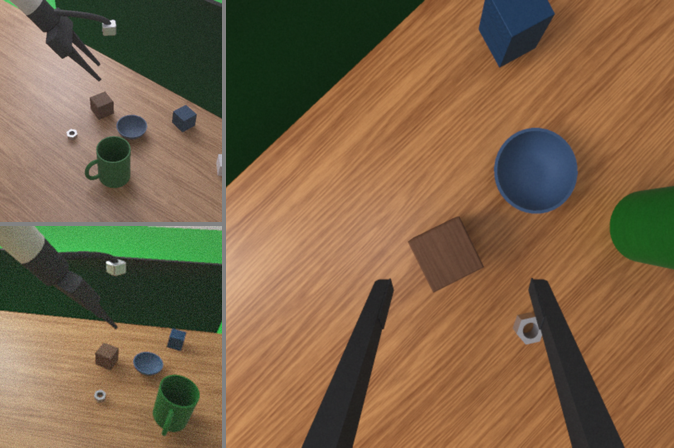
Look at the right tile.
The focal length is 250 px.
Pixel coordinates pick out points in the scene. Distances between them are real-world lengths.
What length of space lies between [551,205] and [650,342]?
0.198 metres

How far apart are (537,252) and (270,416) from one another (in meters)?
0.318

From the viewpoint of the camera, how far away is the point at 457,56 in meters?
0.256

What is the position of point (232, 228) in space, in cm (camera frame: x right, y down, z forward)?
(-21.2, 0.5, 24.8)

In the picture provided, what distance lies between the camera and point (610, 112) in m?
0.264

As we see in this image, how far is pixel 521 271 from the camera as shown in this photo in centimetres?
26.2

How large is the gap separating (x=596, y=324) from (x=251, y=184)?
385 mm

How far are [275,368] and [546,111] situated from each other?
38.2cm

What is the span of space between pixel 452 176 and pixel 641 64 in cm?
24.1

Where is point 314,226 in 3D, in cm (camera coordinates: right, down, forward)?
(-13.4, 0.2, 25.2)

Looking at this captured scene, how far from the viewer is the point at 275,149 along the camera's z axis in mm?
249

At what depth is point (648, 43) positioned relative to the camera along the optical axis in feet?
0.869

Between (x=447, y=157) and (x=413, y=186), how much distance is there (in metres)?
0.046

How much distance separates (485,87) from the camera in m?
0.257

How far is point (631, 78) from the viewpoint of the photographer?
10.41 inches

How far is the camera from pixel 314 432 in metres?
0.066

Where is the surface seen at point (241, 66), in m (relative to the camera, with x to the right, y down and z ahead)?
(-0.401, -0.305, 0.491)

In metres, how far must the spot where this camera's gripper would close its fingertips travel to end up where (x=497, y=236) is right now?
0.156

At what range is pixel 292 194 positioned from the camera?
9.85 inches
